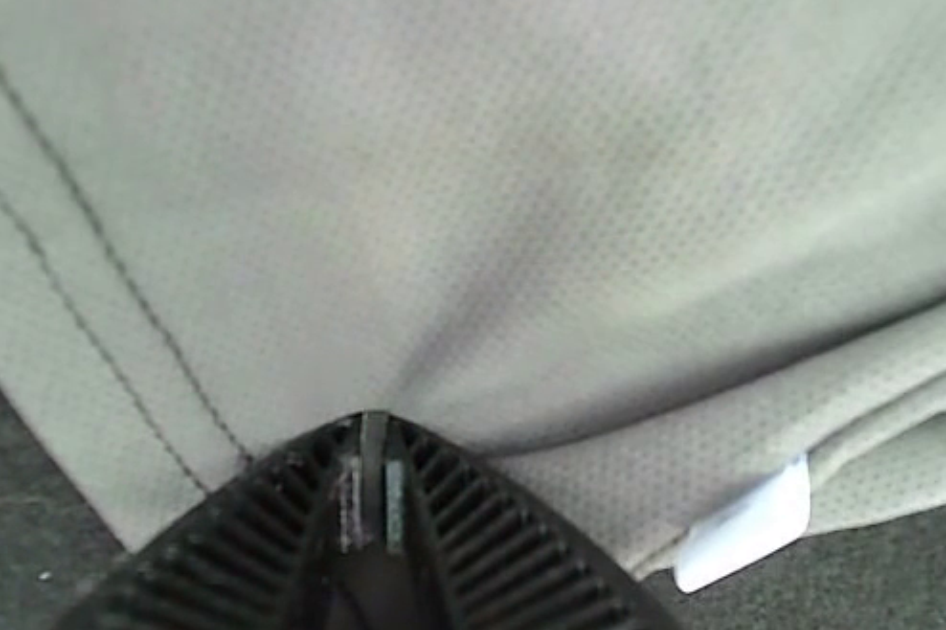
Is the little white label's width under 1in? Return a boolean. True
